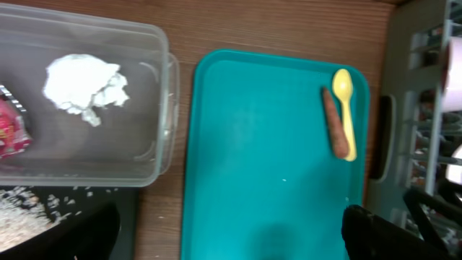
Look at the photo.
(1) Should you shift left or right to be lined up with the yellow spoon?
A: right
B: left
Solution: A
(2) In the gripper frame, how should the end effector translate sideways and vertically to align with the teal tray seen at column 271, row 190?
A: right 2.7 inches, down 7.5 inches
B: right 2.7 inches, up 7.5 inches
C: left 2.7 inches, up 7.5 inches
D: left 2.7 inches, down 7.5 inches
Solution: A
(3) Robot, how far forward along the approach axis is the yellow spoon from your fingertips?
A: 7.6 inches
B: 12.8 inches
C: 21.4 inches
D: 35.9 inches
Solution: B
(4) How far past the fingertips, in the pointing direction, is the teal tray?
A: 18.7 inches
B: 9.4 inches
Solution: B
